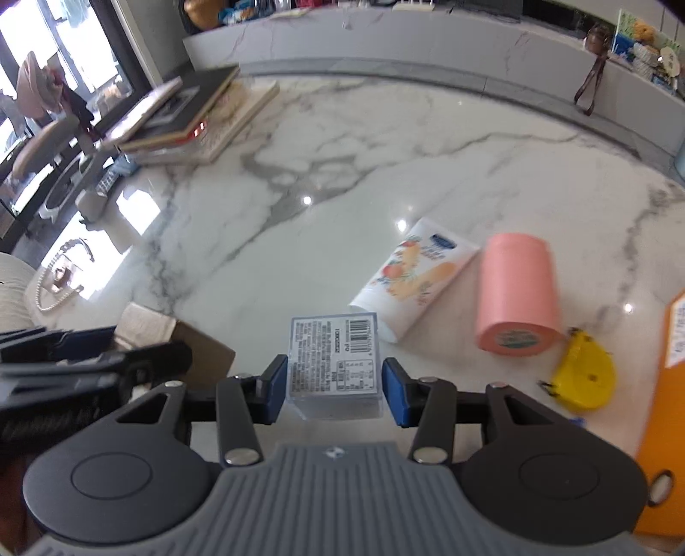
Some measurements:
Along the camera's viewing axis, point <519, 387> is 19.1 centimeters out.
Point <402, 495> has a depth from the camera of 4.4 centimeters.
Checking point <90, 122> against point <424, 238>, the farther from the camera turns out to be point <90, 122>.
